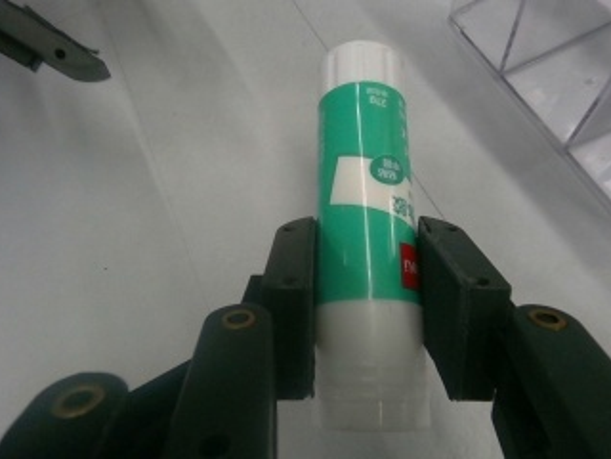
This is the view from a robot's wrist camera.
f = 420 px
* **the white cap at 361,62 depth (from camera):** 4.1 in
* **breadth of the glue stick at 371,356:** 0.8 in
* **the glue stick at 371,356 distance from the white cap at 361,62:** 2.8 in
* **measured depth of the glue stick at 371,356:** 3.0 in
